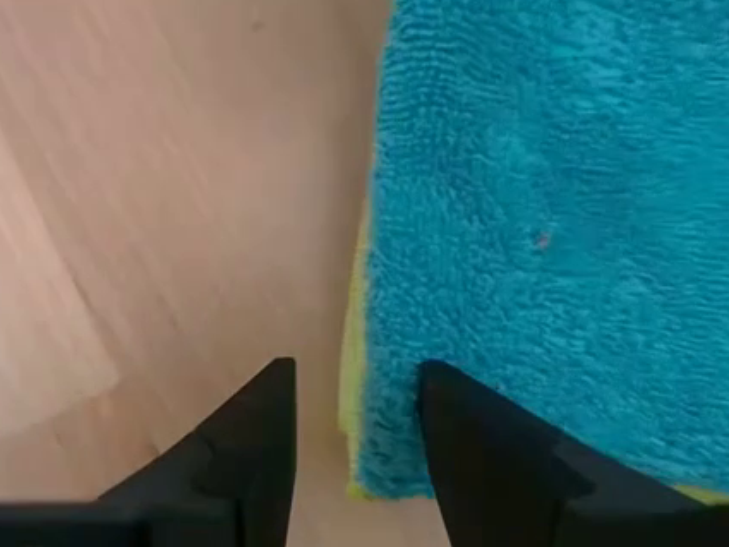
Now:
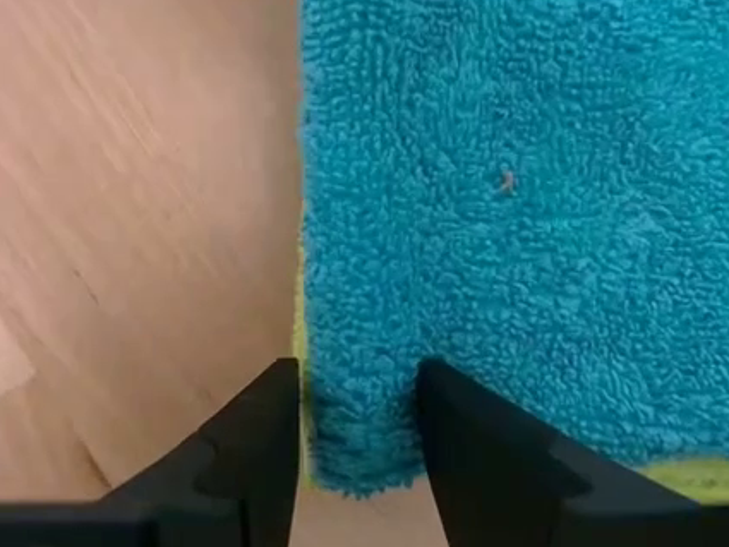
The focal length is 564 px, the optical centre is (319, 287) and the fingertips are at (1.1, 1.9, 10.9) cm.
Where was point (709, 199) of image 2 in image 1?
[690, 271]
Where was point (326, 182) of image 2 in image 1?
[389, 224]
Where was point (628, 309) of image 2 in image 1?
[630, 352]
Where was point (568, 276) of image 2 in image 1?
[576, 322]
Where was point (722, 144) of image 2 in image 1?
[702, 228]
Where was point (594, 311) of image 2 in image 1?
[600, 352]
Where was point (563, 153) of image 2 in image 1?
[575, 224]
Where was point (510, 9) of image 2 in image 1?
[544, 104]
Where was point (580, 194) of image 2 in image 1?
[584, 258]
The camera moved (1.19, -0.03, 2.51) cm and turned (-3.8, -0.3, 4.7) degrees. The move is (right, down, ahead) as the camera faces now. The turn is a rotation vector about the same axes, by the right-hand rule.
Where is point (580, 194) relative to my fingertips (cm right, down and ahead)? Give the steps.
Same point in image 1: (584, 258)
Lens distortion: small
With the camera's turn undone = (584, 258) rotated by (3.8, 0.3, -4.7) degrees = (585, 198)
Shift in x = 585 − 580 = 5 px, too small to triangulate
Depth ≈ 11.8 cm
Right of the camera = (x − centre x) × depth ÷ focal length = (580 − 319) × 11.8 ÷ 564 = 5.5 cm
Down from the camera = (y − centre y) × depth ÷ focal length = (194 − 287) × 11.8 ÷ 564 = -1.9 cm
From the fingertips = (right, down, depth) − fingertips = (5.5, -1.9, 11.8) − (1.1, 1.9, 10.9) = (4.4, -3.8, 0.9) cm
Would the fingertips close on that exact spot? no
